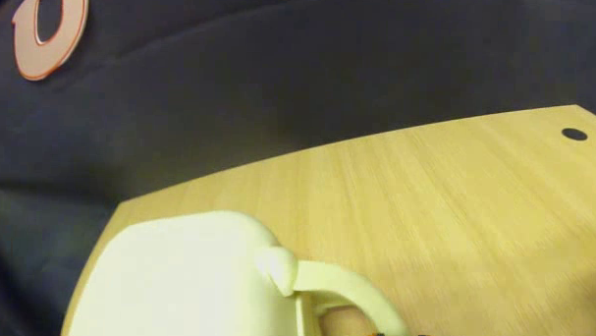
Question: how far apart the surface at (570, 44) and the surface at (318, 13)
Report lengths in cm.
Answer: approx 47.7 cm

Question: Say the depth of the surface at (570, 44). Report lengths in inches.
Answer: The surface at (570, 44) sits about 15.6 in away.

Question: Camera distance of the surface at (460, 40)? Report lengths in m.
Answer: Close to 0.440 m.

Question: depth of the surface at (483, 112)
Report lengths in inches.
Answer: Its depth is about 20.8 in.

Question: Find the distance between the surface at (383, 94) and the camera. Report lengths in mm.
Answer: Approximately 522 mm.

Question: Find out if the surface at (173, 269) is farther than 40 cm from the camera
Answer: Nope.

